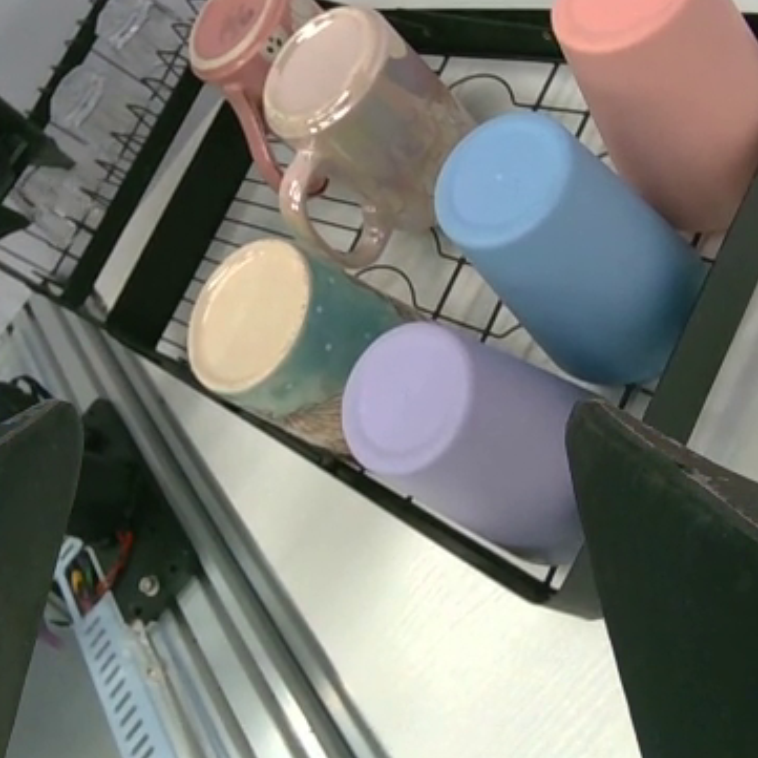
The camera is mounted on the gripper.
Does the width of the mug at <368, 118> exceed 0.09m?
Yes.
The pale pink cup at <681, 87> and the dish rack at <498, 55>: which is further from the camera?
The dish rack.
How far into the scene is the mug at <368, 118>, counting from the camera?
0.430m.
